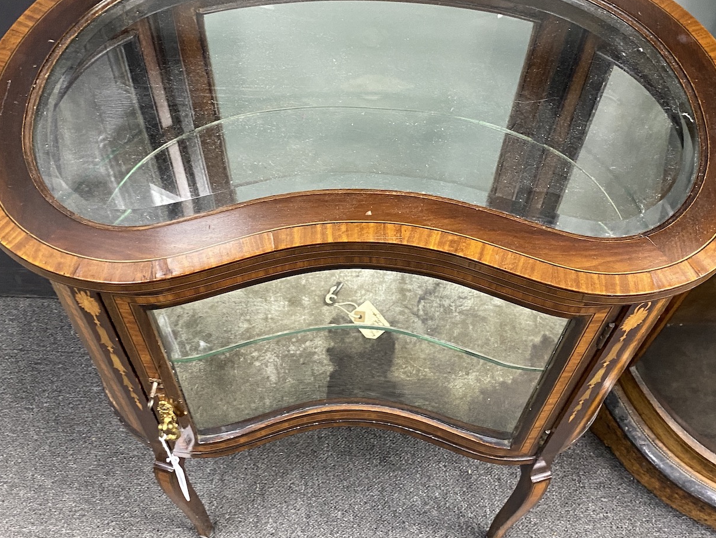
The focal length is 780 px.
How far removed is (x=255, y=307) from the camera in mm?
643

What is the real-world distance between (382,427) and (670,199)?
1.20 feet

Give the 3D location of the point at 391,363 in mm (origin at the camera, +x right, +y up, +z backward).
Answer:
(31, -87, -724)

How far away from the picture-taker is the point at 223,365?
0.70 meters

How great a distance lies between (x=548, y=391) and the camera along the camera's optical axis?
0.66m

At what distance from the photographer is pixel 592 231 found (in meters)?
0.56

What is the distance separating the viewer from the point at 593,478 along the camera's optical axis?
1032mm

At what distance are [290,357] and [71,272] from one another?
0.25 meters

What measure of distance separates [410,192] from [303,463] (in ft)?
1.89

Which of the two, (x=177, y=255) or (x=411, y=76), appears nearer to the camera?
(x=177, y=255)

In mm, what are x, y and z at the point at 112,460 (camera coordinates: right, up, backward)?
(-319, -248, -1026)

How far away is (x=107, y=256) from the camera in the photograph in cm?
52

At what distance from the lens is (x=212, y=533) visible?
97 centimetres

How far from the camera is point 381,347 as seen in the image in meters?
0.71

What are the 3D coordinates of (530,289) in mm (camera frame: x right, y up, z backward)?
(119, -14, -535)

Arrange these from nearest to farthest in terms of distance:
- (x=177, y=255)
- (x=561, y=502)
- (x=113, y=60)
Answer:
(x=177, y=255) < (x=113, y=60) < (x=561, y=502)

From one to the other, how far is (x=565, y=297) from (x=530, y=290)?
0.02 meters

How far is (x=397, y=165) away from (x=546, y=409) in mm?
254

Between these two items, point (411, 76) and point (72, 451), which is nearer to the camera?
point (411, 76)

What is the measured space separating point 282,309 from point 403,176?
154 millimetres

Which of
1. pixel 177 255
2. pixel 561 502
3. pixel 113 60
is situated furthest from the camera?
pixel 561 502

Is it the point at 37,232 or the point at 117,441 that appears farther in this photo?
the point at 117,441

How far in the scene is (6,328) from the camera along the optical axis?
114 centimetres
